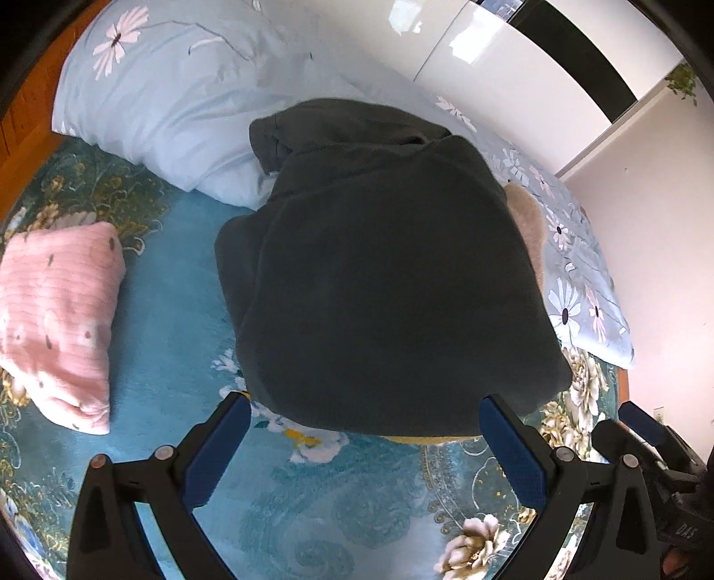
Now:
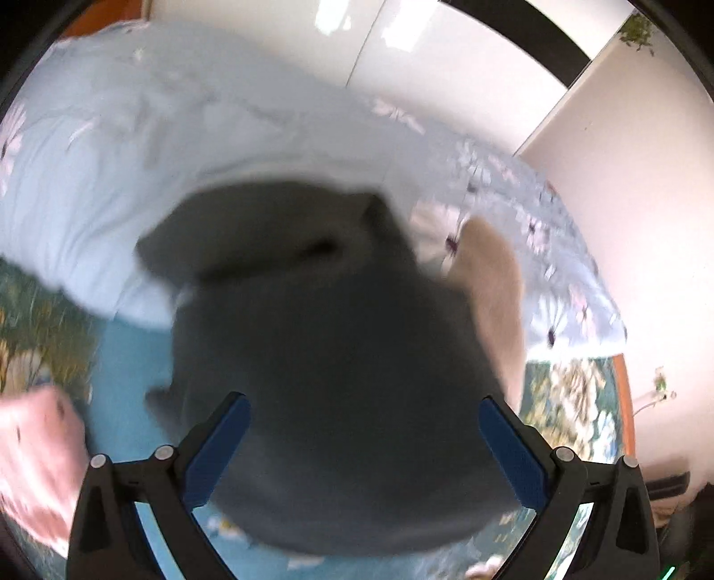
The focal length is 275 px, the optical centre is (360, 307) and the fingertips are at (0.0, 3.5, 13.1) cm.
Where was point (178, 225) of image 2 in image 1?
[298, 111]
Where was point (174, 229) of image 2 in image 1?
[294, 113]
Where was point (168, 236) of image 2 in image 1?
[289, 116]
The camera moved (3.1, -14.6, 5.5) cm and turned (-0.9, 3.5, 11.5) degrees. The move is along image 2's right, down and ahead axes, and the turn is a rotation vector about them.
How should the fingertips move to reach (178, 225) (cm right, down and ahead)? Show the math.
Match in image 1: (298, 111)
Lens distortion: too large to triangulate
Depth by eye ≈ 19.3 cm
Right of the camera ≈ -15.8 cm
Down from the camera ≈ -7.1 cm
Offset = (right, down, depth) - fingertips = (-15.8, -7.1, 19.3) - (0.0, 3.5, 13.1) = (-15.8, -10.6, 6.2) cm
Between the fingers? no
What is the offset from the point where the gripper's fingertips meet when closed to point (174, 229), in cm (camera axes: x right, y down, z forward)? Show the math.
Match in image 1: (294, 113)
Lens distortion: too large to triangulate
Depth by eye ≈ 19.3 cm
Right of the camera ≈ -16.2 cm
Down from the camera ≈ -6.8 cm
Offset = (right, down, depth) - fingertips = (-16.2, -6.8, 19.3) - (0.0, 3.5, 13.1) = (-16.2, -10.3, 6.2) cm
Between the fingers? no
